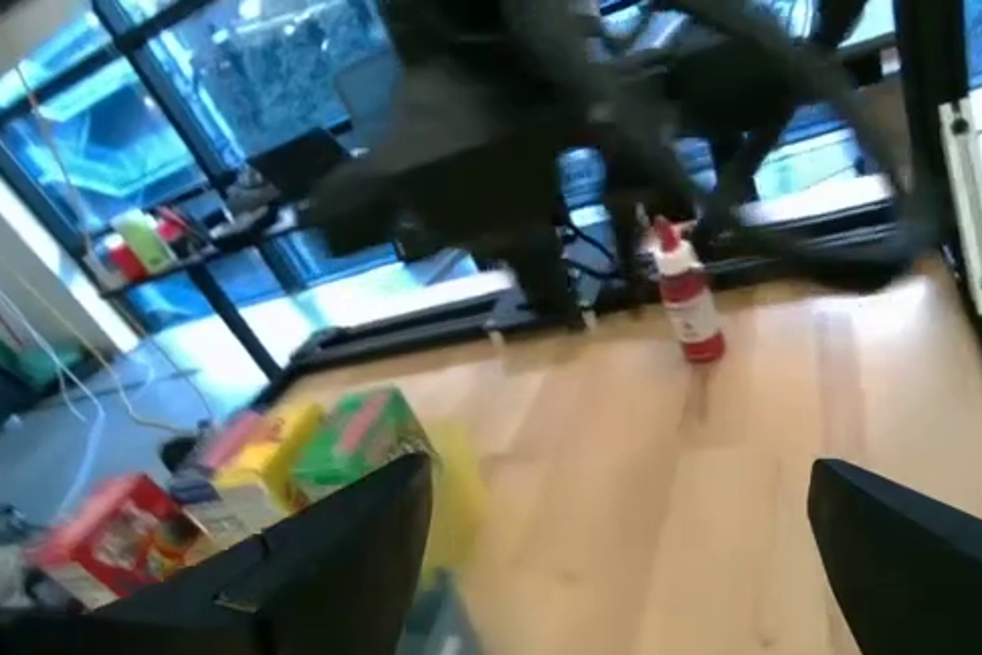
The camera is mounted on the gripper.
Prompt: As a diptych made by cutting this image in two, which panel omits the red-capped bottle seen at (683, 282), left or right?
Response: left

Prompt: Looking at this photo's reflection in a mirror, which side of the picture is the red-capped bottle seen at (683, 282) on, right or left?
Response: left

